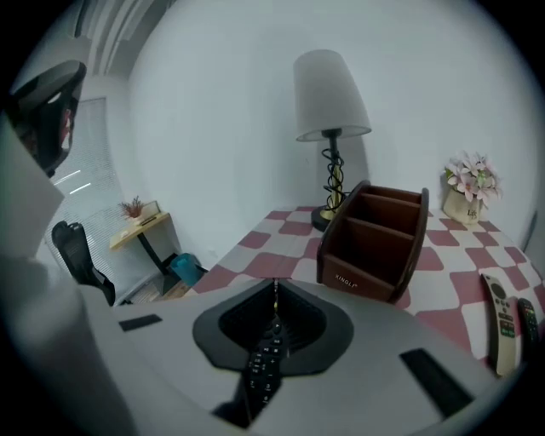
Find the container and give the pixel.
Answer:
(374,238)

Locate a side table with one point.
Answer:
(140, 229)

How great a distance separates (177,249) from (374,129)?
1.872 m

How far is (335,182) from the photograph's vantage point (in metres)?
0.266

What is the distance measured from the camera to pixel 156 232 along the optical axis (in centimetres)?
119.4

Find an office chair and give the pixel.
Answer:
(77,255)

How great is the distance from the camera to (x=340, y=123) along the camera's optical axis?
0.553ft

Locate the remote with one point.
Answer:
(263,362)

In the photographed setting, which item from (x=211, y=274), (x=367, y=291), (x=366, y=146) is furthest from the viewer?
(x=366, y=146)

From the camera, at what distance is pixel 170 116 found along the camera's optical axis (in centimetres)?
51.2

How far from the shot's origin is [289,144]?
37.6 centimetres

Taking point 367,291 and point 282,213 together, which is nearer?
point 367,291

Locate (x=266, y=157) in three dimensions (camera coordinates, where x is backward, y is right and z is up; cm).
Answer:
(-42.8, -2.7, 20.4)

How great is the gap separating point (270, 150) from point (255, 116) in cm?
13.2

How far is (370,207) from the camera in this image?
6.42 inches

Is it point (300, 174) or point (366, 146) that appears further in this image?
point (300, 174)

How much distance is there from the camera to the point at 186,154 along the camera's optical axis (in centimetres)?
58.5

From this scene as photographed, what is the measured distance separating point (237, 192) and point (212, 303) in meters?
0.527

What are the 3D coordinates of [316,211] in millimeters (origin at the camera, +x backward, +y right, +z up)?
(-332, 110, 12)

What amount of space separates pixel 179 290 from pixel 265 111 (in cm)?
161.6

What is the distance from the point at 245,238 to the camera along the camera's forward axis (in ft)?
1.035
